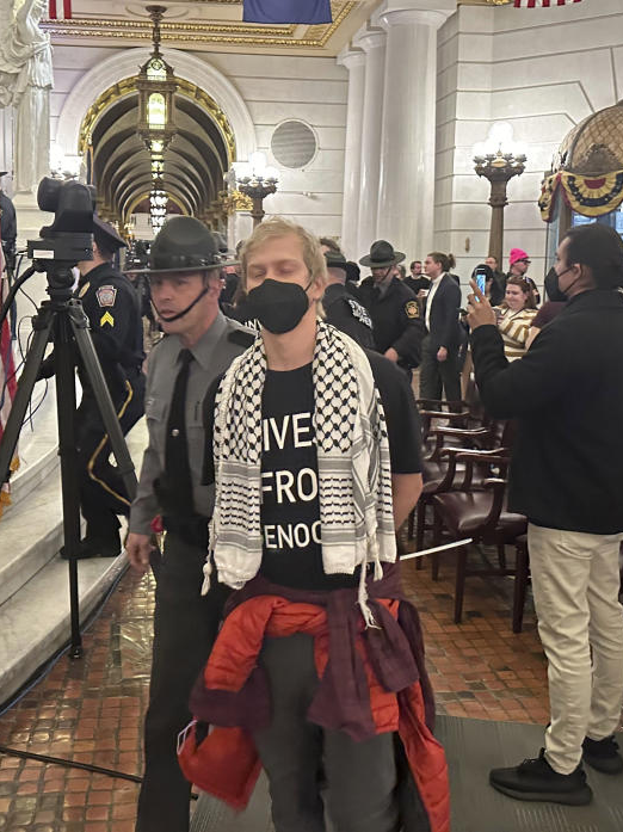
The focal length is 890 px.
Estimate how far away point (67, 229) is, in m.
3.14
